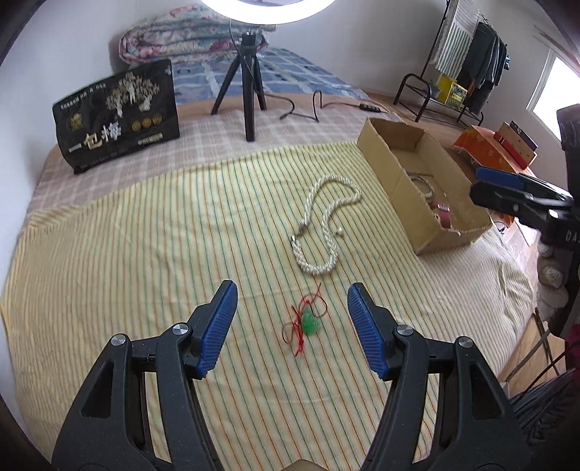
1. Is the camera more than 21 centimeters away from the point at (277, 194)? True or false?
true
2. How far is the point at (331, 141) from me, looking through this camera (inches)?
Looks like 15.9 inches.
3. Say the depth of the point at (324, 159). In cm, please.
35.5 centimeters or so.
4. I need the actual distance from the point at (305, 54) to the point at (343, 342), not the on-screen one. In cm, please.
About 182.0 centimeters.
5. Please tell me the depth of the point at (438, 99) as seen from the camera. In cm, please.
Close to 154.3 centimeters.
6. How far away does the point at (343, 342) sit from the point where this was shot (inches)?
It's about 7.7 inches away.
